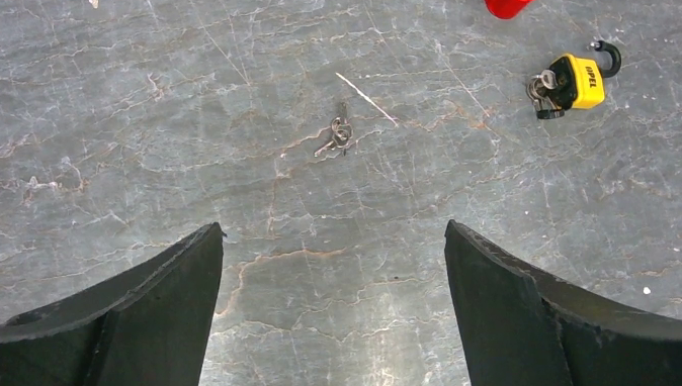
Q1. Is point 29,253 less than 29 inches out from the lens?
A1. Yes

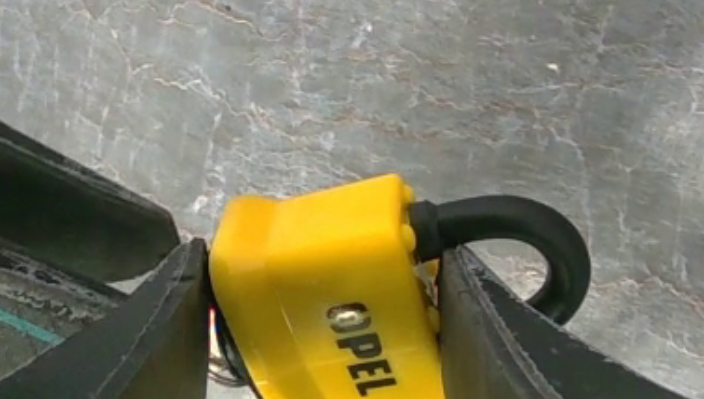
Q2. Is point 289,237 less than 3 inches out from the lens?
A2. No

